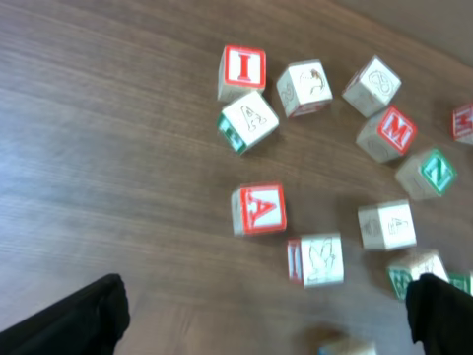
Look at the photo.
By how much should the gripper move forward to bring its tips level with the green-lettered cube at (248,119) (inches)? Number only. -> 5.6
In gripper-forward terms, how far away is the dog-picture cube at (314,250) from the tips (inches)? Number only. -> 4.0
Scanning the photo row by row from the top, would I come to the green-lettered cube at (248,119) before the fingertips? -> yes
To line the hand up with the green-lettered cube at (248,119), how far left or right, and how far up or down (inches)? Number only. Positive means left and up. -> (0.6, 0.5)
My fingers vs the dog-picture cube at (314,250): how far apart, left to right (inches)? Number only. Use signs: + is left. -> -1.1
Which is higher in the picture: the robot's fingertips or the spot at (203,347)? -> the robot's fingertips
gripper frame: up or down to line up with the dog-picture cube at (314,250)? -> down
